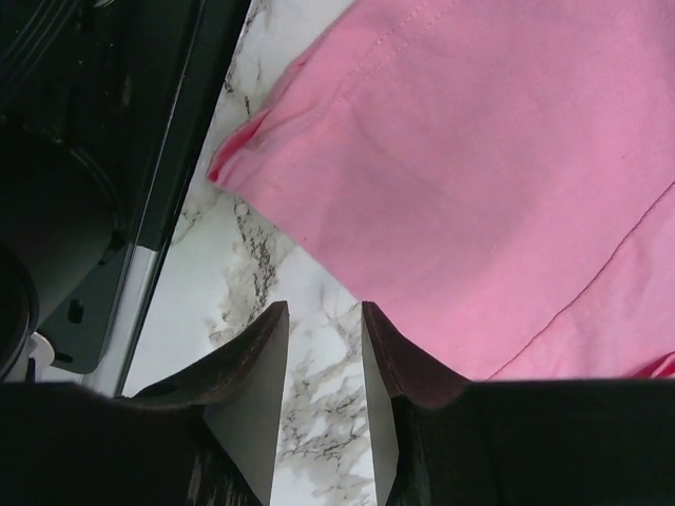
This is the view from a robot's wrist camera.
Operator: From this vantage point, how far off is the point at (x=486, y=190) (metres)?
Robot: 0.171 m.
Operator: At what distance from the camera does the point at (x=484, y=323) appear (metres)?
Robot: 0.208 m.
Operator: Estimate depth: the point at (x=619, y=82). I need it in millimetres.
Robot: 149 mm.
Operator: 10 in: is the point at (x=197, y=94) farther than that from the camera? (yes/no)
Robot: No.
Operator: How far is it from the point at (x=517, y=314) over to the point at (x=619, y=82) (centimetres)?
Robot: 10.9 cm.
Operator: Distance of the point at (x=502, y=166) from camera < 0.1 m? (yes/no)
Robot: No.
